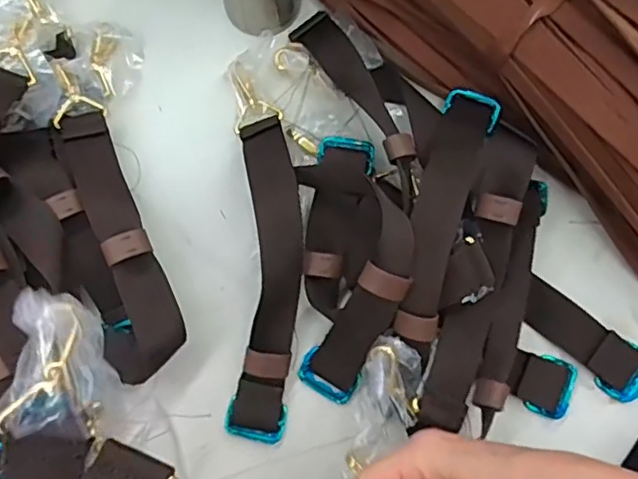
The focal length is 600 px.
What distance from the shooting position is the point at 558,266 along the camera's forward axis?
0.47m

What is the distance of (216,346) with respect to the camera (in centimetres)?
46.0

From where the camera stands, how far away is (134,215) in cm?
44.0

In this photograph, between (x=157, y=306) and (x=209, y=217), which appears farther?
(x=209, y=217)

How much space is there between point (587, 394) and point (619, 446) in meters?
0.04

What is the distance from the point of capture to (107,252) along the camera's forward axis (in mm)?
425

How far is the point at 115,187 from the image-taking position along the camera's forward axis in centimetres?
44.9

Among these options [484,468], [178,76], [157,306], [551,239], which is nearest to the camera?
[484,468]

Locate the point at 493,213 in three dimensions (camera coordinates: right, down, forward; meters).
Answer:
(0.126, -0.019, 0.433)

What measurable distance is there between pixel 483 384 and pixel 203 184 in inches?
10.69

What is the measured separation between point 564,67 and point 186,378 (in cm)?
35.7

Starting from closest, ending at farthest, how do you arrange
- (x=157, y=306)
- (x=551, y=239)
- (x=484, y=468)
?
1. (x=484, y=468)
2. (x=157, y=306)
3. (x=551, y=239)

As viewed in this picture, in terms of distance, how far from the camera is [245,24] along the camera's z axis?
0.54 metres

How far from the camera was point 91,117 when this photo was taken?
486 mm

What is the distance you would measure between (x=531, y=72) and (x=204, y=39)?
11.04 inches

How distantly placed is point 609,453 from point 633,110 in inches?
9.85

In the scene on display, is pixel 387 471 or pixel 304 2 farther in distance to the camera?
pixel 304 2

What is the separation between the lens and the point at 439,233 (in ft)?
1.41

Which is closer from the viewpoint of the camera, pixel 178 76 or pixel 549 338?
pixel 549 338

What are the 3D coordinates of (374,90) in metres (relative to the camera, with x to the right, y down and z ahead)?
(0.045, -0.122, 0.490)

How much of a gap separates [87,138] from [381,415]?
31.1 cm

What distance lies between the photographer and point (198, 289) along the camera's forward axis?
1.556ft

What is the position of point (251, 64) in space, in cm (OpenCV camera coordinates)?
(-5.8, -14.8, 51.0)
